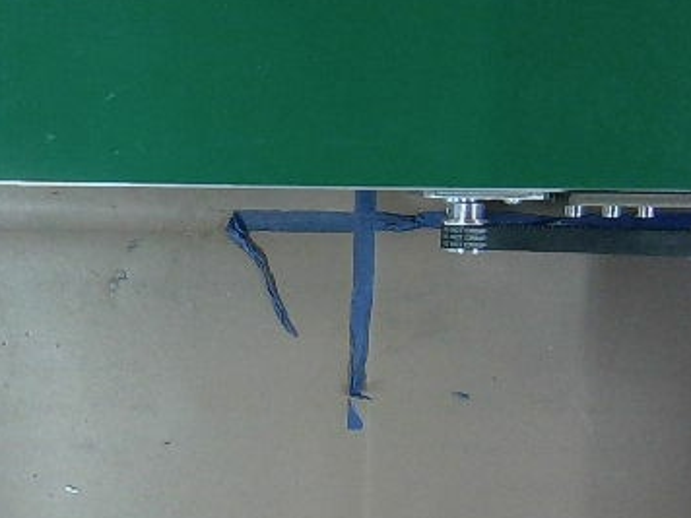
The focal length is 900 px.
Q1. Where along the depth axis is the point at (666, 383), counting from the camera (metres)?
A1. 0.452 m

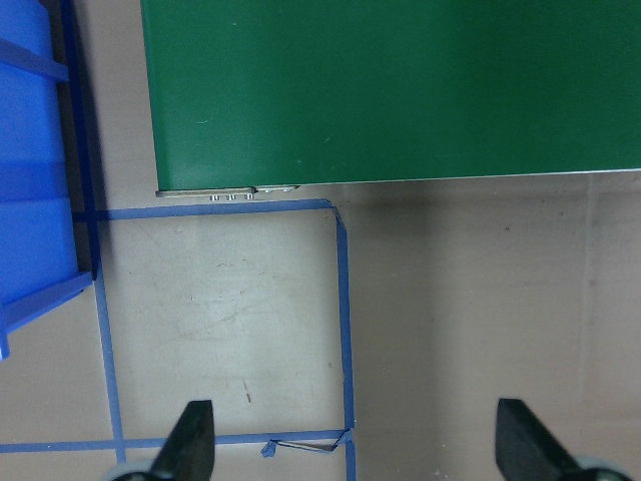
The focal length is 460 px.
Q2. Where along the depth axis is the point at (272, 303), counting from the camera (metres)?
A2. 0.460 m

